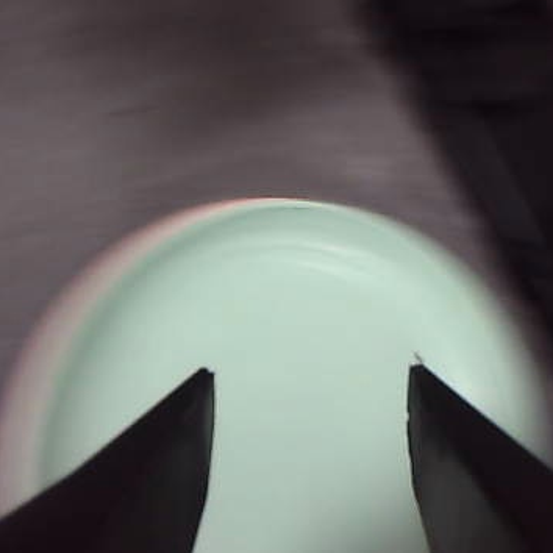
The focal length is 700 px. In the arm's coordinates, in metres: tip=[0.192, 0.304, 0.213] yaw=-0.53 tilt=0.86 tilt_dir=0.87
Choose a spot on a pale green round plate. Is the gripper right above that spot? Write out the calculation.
Pale green round plate: pixel (308, 302)
Spot straight below the gripper: (215, 500)
Gap right in the picture ≈ 0.036 m
Gap up in the picture ≈ 0.086 m
Picture right, in the arm's axes = (cos(yaw), sin(yaw)) = (cos(-0.53), sin(-0.53)) = (0.863, -0.506)
Picture up, in the arm's axes = (-sin(yaw), cos(yaw)) = (0.506, 0.863)
Move = gap right * picture right + gap up * picture up = 0.036 * (0.863, -0.506) + 0.086 * (0.506, 0.863) = (0.075, 0.056) m
Target = tip + move = (0.192, 0.304) + (0.075, 0.056) = (0.267, 0.360) m
Distance to move = sqrt(0.075^2 + 0.056^2) = 0.094 m
Lined up (within 0.02 m)? 0.094 >= 0.02, so no
